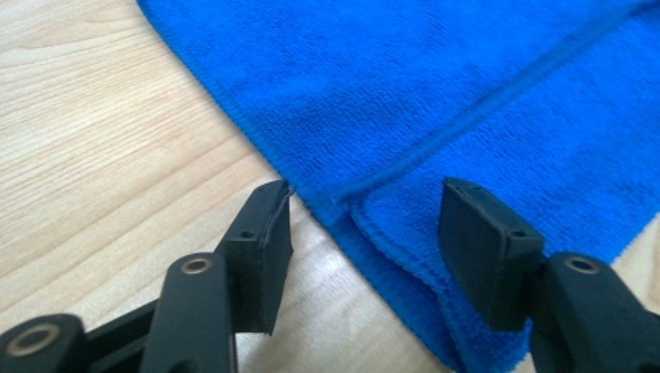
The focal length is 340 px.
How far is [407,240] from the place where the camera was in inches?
3.73

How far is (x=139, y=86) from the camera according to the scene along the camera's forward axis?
0.464 feet

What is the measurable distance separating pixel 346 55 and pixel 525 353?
0.120 m

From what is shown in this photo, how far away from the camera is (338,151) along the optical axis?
11.0 cm

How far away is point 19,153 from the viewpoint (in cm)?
12.6

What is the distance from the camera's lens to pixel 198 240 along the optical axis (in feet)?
0.363

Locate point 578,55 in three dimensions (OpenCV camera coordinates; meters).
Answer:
(0.106, -0.056, 0.143)

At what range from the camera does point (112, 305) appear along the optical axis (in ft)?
0.332

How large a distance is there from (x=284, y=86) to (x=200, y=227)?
0.060 m

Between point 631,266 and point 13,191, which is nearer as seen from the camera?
point 631,266

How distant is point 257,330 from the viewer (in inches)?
2.81

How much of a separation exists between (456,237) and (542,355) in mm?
31

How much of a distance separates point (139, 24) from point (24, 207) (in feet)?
0.316

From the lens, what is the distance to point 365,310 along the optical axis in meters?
0.101

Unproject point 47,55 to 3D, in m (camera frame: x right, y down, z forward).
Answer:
(-0.126, -0.059, 0.150)

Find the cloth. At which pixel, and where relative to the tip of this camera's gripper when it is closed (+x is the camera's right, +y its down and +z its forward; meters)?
[467,94], offset (0.043, -0.043, 0.017)

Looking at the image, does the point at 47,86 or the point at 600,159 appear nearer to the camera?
the point at 600,159

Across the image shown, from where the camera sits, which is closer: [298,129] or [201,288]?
[201,288]
